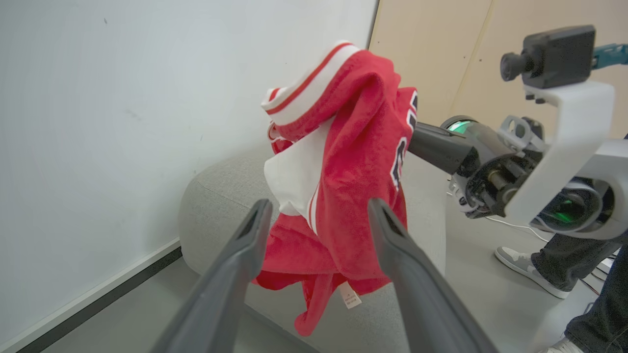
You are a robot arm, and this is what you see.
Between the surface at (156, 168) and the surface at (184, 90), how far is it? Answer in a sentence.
The vector from the surface at (184, 90) to the surface at (156, 168) has a length of 201 mm.
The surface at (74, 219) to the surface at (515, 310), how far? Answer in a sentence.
The real-world distance between the surface at (74, 219) and the surface at (515, 310) is approximately 1213 mm.
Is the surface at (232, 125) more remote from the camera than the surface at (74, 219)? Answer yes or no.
yes
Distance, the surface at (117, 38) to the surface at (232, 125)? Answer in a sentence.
The distance separating the surface at (117, 38) and the surface at (232, 125) is roughly 358 mm.
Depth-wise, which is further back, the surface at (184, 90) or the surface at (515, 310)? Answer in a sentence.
Given the surface at (184, 90) and the surface at (515, 310), the farther one from the lens is the surface at (515, 310).
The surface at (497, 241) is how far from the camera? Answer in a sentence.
The camera is separated from the surface at (497, 241) by 1012 mm.
